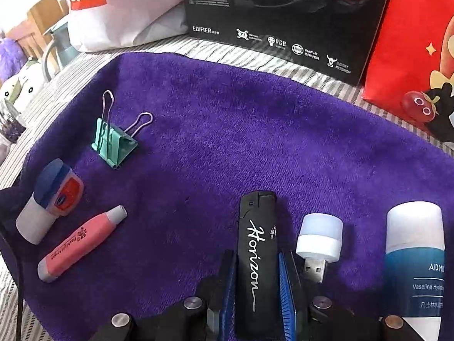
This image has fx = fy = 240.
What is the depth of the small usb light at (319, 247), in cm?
12.0
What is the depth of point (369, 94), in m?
0.18
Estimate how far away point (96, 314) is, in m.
0.11
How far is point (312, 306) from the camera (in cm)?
7.7
